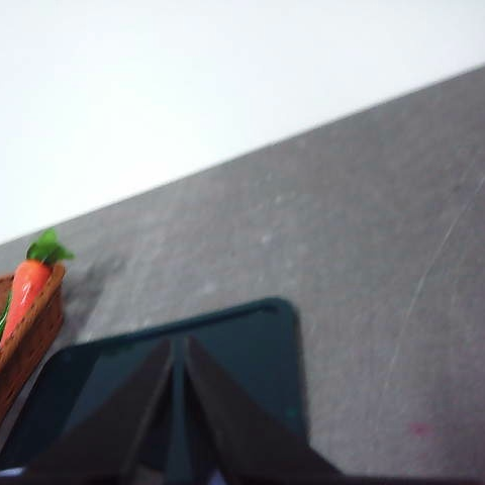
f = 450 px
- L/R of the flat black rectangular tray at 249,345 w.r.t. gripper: Right.
